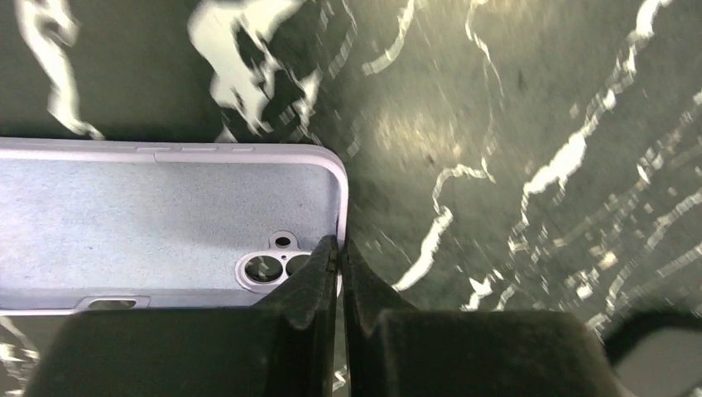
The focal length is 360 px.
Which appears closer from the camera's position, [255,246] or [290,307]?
[290,307]

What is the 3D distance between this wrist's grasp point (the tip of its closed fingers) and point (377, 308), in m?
0.07

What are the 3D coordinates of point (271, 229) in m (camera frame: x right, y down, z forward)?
(-0.029, 0.011, 0.143)

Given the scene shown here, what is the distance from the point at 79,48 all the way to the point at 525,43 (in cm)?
13.6

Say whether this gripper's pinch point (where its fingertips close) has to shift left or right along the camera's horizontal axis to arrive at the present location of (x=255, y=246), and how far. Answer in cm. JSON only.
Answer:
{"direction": "left", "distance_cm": 3.4}

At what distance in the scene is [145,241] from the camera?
144 mm

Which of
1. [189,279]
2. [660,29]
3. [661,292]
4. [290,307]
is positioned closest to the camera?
[290,307]

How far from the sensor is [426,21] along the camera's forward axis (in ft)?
0.35

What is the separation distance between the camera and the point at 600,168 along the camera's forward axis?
0.14m

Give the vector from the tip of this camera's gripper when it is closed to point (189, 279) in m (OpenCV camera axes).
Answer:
(-0.066, 0.016, 0.007)

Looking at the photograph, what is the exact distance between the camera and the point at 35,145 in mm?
116

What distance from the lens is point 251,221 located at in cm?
14.0

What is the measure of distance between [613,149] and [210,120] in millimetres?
150

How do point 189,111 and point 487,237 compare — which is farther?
point 487,237

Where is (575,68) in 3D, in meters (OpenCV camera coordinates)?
(0.077, -0.045, 0.118)

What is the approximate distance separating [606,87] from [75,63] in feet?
0.56

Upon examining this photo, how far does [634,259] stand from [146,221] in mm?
221

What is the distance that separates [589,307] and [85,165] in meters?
0.24

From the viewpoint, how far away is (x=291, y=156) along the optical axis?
12.1 centimetres

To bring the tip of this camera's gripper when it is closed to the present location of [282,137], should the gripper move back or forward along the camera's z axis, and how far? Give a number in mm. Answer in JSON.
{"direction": "back", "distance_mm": 25}

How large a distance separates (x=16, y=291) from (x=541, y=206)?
0.23 metres

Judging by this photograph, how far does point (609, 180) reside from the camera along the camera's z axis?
14.5cm

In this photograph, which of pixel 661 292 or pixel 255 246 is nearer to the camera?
pixel 255 246

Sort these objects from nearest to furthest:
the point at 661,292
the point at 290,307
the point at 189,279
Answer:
the point at 290,307 < the point at 189,279 < the point at 661,292

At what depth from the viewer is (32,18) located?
9.8 cm

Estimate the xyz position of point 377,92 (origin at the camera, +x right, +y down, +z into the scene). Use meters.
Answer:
(0.011, -0.036, 0.118)

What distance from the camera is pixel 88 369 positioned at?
1.19 inches
